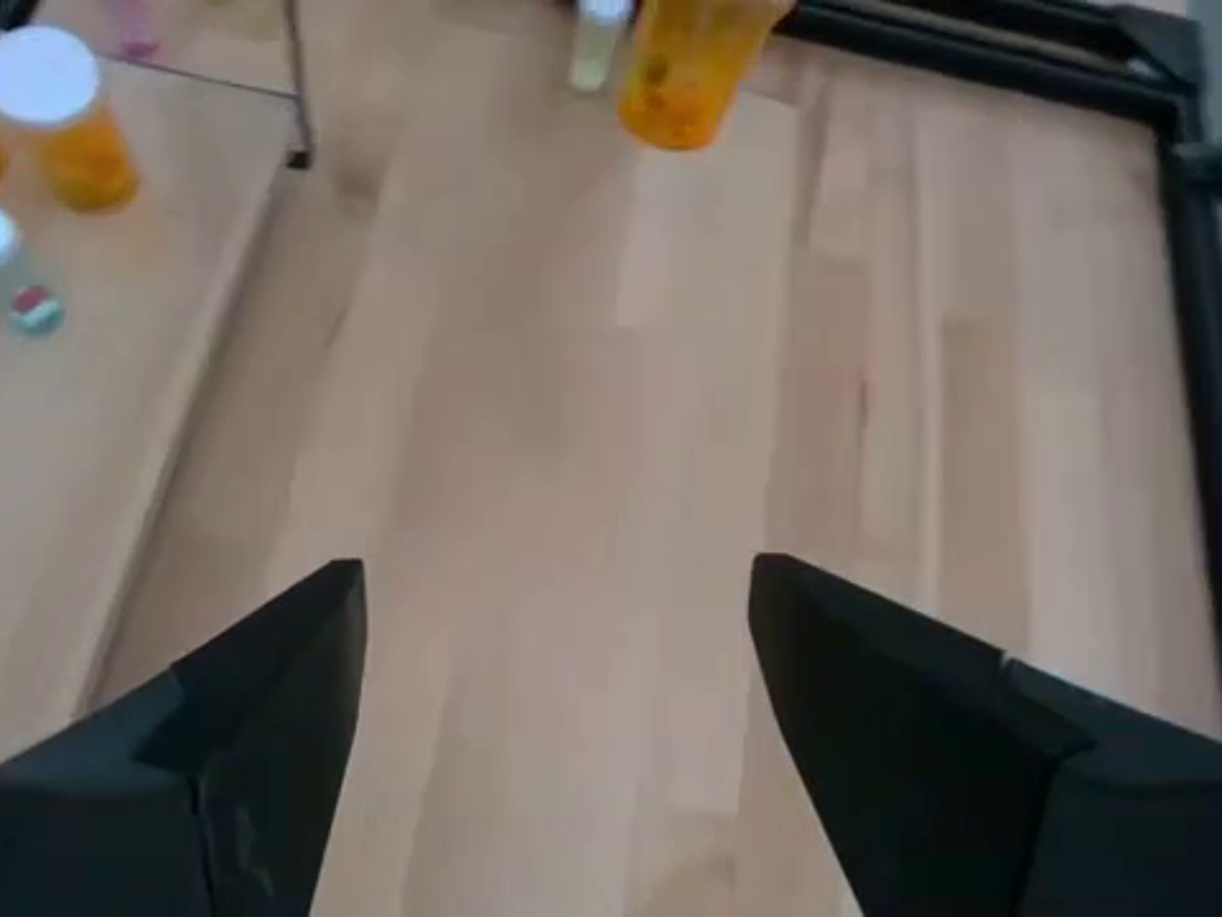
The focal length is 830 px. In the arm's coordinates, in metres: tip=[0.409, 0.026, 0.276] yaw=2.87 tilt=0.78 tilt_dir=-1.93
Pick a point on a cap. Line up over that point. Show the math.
Cap: pixel (39, 72)
Where the gripper would land: (465, 750)
Error right in the picture ≈ -0.187 m
Error up in the picture ≈ 0.254 m
Picture right, in the arm's axes = (cos(yaw), sin(yaw)) = (cos(2.87), sin(2.87)) = (-0.963, 0.268)
Picture up, in the arm's axes = (-sin(yaw), cos(yaw)) = (-0.268, -0.963)
Move = error right × picture right + error up × picture up = -0.187 × (-0.963, 0.268) + 0.254 × (-0.268, -0.963) = (0.112, -0.295) m
New position = tip + move = (0.409, 0.026) + (0.112, -0.295) = (0.521, -0.269) m
Distance to move = √(0.112² + (-0.295)²) = 0.316 m
Lined up before moving (within 0.02 m)? 0.316 ≥ 0.02, so no
